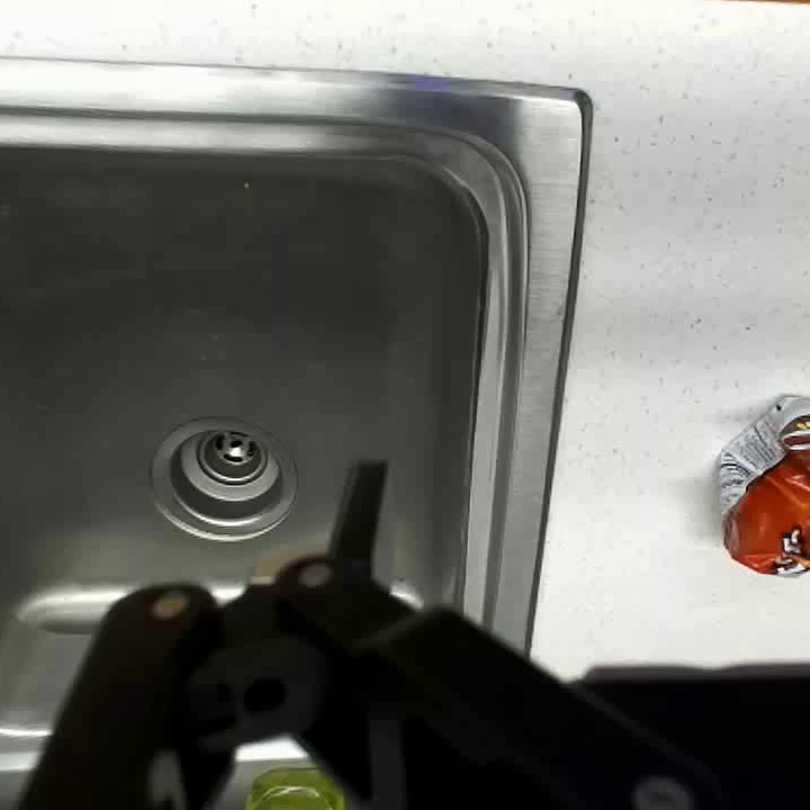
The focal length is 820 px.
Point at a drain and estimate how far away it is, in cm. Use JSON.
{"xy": [223, 474], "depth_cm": 68.3}
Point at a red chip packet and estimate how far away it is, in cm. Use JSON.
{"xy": [779, 465], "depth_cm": 49.5}
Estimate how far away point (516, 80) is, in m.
0.401
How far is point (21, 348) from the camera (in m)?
0.579
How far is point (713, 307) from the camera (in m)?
0.471
